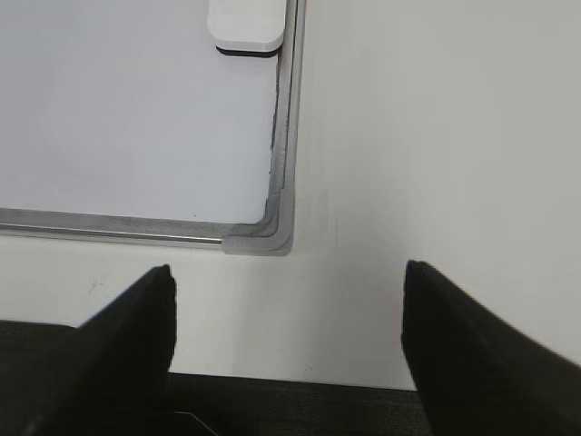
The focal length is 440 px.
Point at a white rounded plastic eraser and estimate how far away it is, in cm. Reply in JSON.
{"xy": [241, 24], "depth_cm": 35.1}
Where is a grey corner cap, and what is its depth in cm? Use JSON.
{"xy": [275, 244], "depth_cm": 29.9}
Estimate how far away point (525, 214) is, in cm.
32.4
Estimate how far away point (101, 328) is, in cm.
8.5
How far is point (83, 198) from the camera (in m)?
0.319
